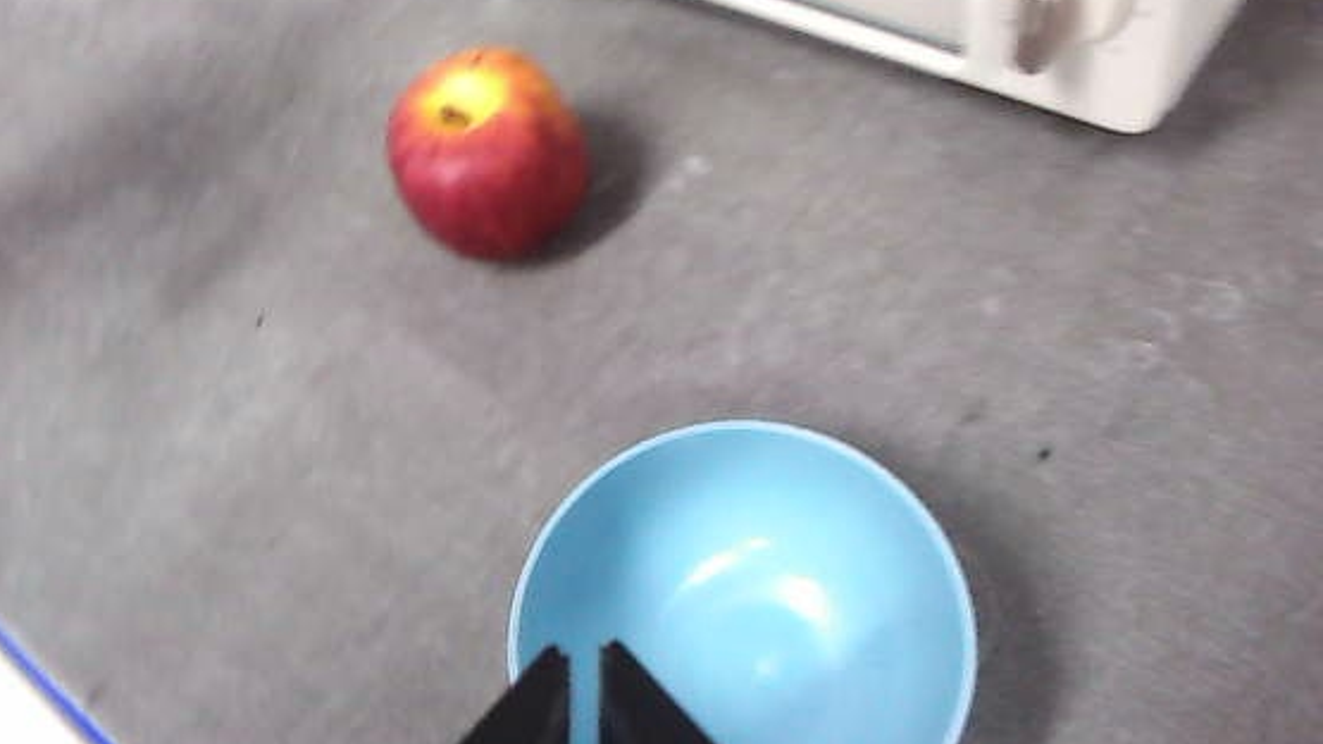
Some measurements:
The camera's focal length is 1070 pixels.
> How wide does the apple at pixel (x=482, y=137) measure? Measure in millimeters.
75 millimeters
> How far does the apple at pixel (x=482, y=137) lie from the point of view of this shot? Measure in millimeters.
374 millimeters
